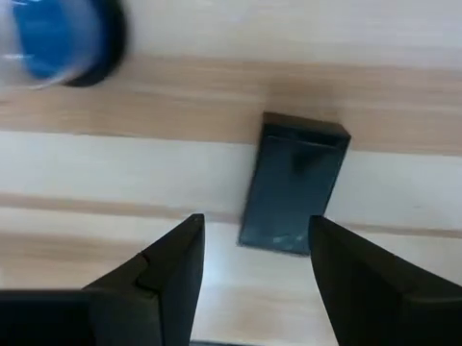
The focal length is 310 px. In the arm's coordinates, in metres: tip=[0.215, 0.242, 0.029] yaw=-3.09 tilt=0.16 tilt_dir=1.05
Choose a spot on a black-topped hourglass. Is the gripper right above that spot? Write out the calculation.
Black-topped hourglass: pixel (64, 37)
Spot straight below the gripper: (257, 191)
Gap right in the picture ≈ -0.064 m
Gap up in the picture ≈ 0.059 m
Picture right, in the arm's axes = (cos(yaw), sin(yaw)) = (cos(-3.09), sin(-3.09)) = (-0.999, -0.052)
Picture up, in the arm's axes = (-sin(yaw), cos(yaw)) = (0.052, -0.999)
Move = gap right × picture right + gap up × picture up = -0.064 × (-0.999, -0.052) + 0.059 × (0.052, -0.999) = (0.067, -0.056) m
Target = tip + move = (0.215, 0.242) + (0.067, -0.056) = (0.282, 0.186) m
Length of the move = √(0.067² + (-0.056)²) = 0.087 m
Lined up (within 0.02 m)? 0.087 ≥ 0.02, so no
